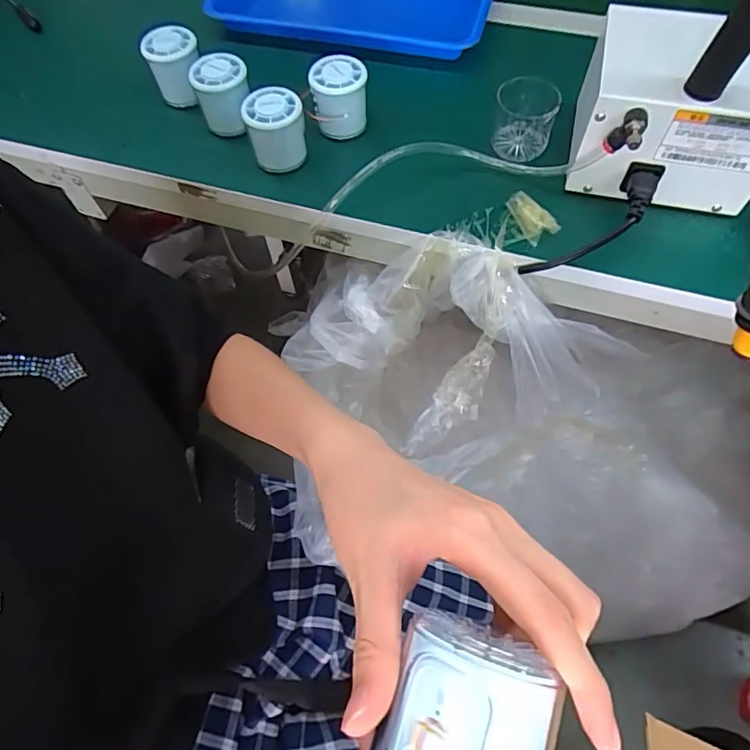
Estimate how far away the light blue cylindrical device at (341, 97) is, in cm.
54.7
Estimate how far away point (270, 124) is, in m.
0.496
